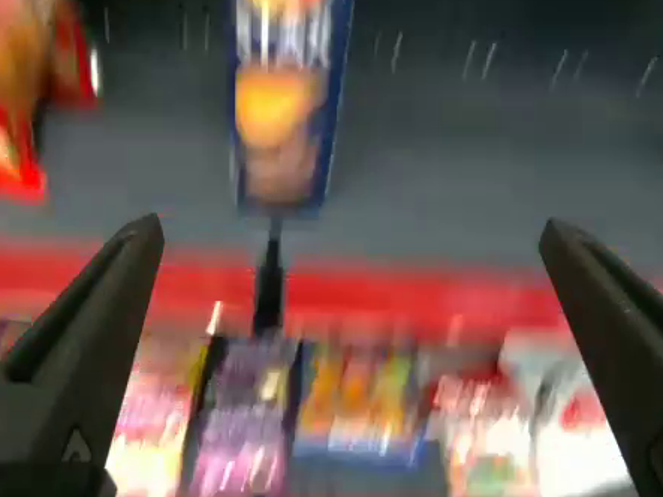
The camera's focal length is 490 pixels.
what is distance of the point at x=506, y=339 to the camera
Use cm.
31.4 cm

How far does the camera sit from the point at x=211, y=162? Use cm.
35.6 cm

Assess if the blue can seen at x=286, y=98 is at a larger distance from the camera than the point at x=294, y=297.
No

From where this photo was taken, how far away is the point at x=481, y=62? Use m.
0.520 m

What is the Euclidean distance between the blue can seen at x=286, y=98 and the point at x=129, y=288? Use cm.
17.2 cm

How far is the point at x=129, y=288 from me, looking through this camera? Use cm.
10.6 cm

